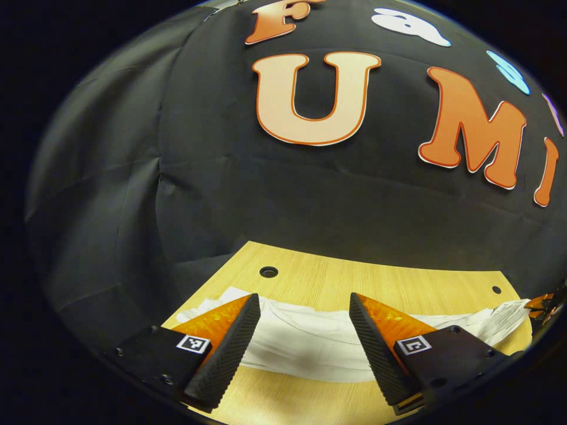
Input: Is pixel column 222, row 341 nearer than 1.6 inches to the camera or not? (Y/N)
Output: N
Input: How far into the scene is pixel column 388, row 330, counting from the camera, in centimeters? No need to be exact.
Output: About 8 centimeters from the camera.
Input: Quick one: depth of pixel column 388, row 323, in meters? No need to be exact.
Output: Around 0.08 meters.
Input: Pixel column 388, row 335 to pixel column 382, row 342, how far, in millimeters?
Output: Around 8 millimeters.
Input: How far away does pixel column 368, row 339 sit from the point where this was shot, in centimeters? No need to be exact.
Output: Depth: 8 centimeters.
